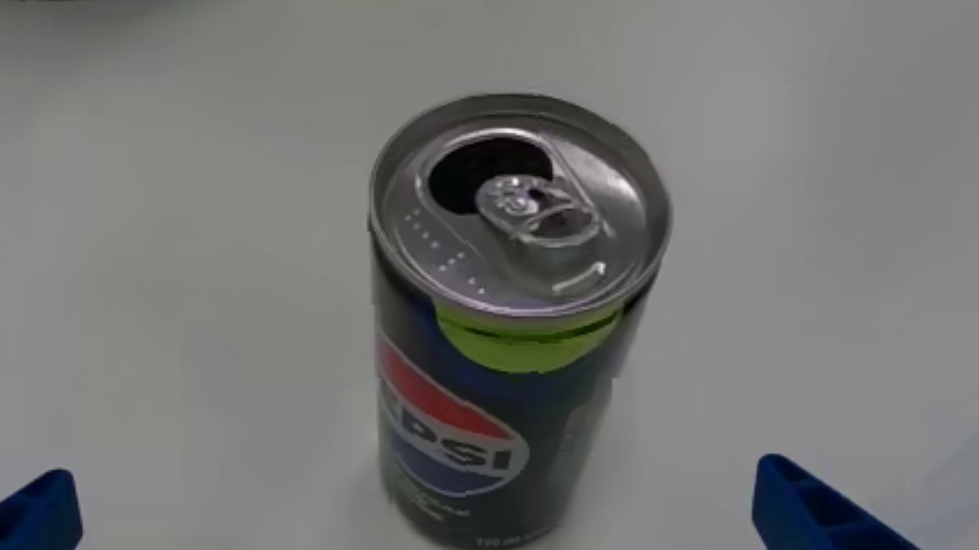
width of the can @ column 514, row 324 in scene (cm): 4.8
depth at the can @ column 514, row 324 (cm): 14.6
